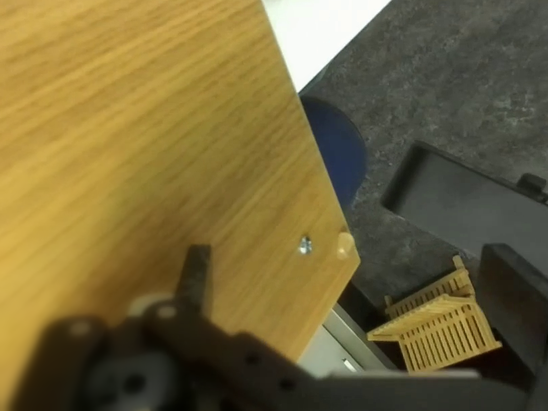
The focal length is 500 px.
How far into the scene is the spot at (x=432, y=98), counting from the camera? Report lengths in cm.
Maybe 170.5cm.
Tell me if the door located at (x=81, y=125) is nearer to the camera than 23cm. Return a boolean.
True
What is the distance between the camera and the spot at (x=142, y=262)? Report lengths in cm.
Estimated at 15.1cm.
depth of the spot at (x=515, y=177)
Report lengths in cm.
Roughly 171.9cm.
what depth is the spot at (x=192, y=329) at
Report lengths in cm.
I'd estimate 10.7cm.
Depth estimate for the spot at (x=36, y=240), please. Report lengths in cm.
Estimated at 12.6cm.
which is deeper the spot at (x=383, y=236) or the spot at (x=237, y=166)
The farther one is the spot at (x=383, y=236).
